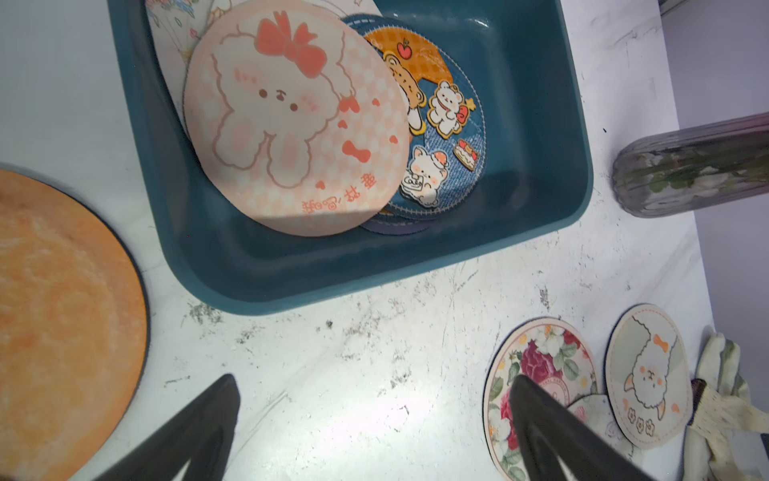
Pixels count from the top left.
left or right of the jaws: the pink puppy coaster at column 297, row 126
Left.
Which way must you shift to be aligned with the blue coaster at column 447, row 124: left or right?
Right.
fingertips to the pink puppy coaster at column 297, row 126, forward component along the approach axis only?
17.6 centimetres.
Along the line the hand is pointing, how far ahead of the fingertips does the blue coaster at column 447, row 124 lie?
23.3 centimetres.
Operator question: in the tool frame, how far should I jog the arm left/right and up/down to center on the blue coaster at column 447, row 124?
Right by 6.9 centimetres, then up by 6.0 centimetres.
